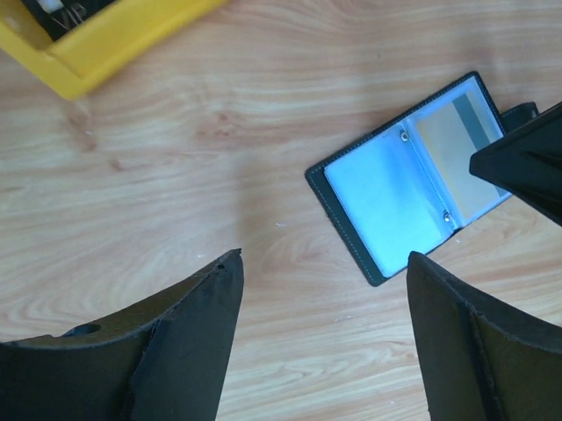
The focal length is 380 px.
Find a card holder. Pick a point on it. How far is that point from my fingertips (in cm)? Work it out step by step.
Where the fingertips would meet: at (323, 258), depth ≈ 14.9 cm
Card holder: at (401, 195), depth ≈ 28.4 cm
Forward = object depth − fingertip depth = 28.4 − 14.9 = 13.5 cm
Right of the fingertips ≈ 5.7 cm
Down from the fingertips ≈ -3.2 cm
Straight-line distance = √(forward² + right² + down²) = √(13.5² + 5.7² + (-3.2)²) = 15.0 cm
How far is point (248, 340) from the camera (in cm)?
28.0
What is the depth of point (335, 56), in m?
0.274
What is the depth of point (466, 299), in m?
0.095
